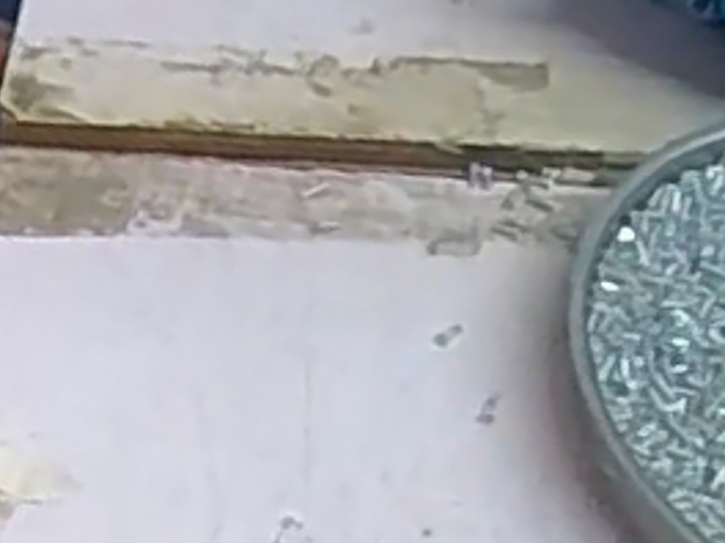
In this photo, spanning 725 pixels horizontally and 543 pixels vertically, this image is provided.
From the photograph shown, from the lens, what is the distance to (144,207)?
1.193ft

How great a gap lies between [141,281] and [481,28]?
0.114 m

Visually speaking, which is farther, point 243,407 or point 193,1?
point 193,1

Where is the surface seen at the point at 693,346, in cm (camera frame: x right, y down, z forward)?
(7.2, 1.7, 33.4)

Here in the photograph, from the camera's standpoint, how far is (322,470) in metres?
0.321

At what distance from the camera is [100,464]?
1.043ft

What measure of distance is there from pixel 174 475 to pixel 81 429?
0.074 ft

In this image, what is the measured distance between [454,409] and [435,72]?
0.098 m

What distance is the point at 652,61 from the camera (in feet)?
1.302

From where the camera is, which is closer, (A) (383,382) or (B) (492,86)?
(A) (383,382)

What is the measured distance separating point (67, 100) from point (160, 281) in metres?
0.052

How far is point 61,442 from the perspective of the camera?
32.2 centimetres

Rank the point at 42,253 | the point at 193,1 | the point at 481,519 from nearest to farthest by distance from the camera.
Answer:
the point at 481,519 → the point at 42,253 → the point at 193,1

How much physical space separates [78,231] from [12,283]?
2.0 centimetres

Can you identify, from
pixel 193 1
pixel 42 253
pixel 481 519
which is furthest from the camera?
pixel 193 1

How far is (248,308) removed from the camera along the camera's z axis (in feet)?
1.143

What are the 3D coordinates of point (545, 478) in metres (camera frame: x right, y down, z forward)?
(0.038, 0.043, 0.324)

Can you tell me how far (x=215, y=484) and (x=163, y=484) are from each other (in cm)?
1.0

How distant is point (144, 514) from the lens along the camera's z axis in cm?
31.2

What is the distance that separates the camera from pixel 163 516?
1.024 ft

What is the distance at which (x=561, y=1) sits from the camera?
1.351 feet

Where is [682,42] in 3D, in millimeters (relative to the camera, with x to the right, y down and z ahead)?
(85, -61, 402)
